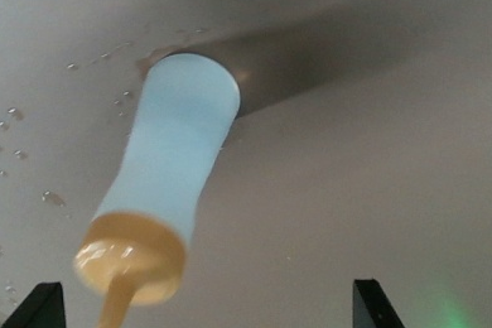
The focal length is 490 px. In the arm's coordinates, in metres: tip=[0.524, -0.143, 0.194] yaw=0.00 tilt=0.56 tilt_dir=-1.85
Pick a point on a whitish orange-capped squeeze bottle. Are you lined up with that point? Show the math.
Whitish orange-capped squeeze bottle: pixel (160, 183)
Where the gripper would land: (274, 17)
Error right in the image ≈ -0.047 m
Error up in the image ≈ -0.043 m
Image right, in the arm's axes = (cos(yaw), sin(yaw)) = (cos(0.00), sin(0.00)) = (1.000, 0.000)
Image up, in the arm's axes = (-sin(yaw), cos(yaw)) = (0.000, 1.000)
Move = error right × image right + error up × image up = -0.047 × (1.000, 0.000) + (-0.043) × (0.000, 1.000) = (-0.047, -0.043) m
New position = tip + move = (0.524, -0.143) + (-0.047, -0.043) = (0.477, -0.186) m
Length of the move = √((-0.047)² + (-0.043)²) = 0.064 m
Lined up (within 0.02 m)? 0.064 ≥ 0.02, so no
